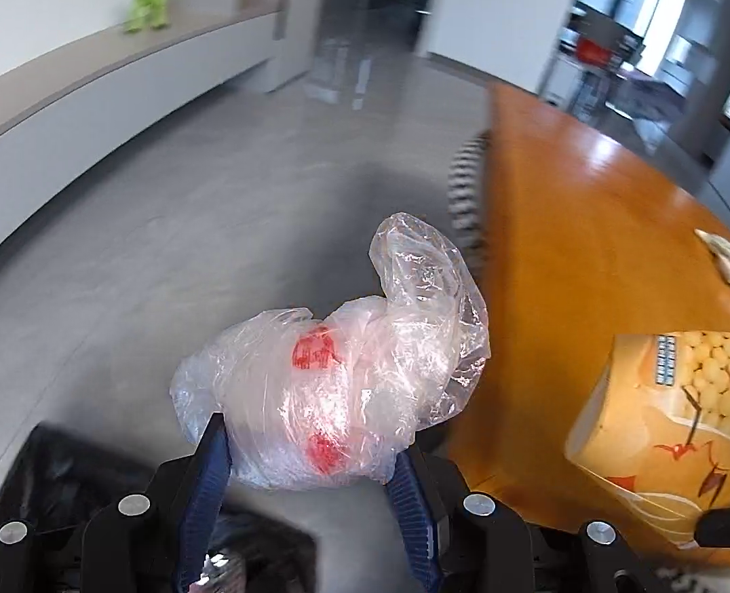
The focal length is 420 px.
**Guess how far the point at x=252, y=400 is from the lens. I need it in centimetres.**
10.4 cm

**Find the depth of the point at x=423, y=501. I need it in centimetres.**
7.9 cm

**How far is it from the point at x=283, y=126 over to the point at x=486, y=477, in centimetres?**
115.4 cm

